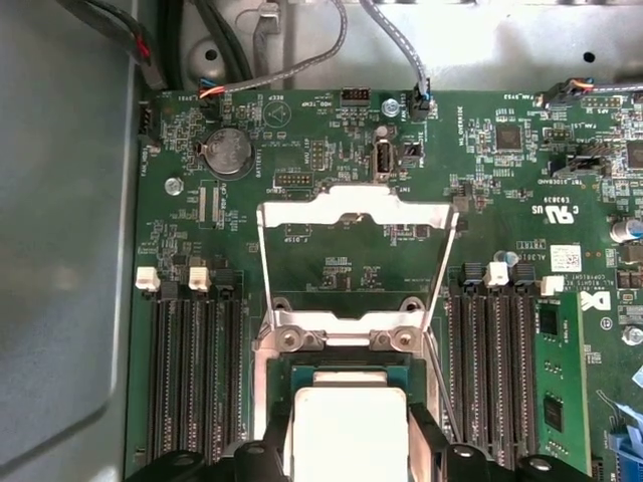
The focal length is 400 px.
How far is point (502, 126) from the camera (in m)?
0.174
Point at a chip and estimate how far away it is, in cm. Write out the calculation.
Location: (507, 133)
Edges: (495, 137), (520, 137)
Apparent size = 520 - 495 = 25 px
Physical size ≈ 1.1 cm
Depth = focal length * physical size / apparent size = 400 * 1.1 / 25 = 17.6 cm
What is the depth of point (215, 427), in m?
0.161
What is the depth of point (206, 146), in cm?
16.8
